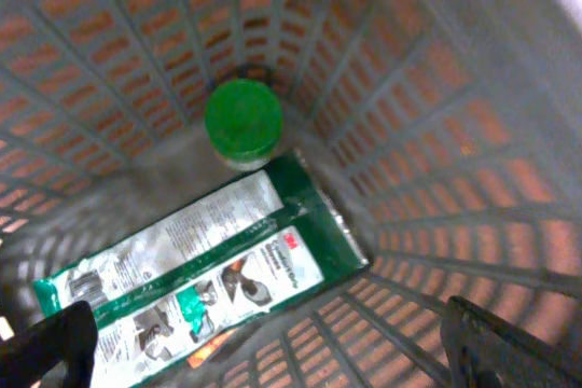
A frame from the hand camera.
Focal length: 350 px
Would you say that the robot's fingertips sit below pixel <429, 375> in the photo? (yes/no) No.
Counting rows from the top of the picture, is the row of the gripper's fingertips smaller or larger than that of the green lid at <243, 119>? The row number is larger for the gripper's fingertips.
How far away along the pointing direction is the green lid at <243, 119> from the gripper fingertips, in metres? Estimated 0.239 m.
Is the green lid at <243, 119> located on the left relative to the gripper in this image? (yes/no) Yes
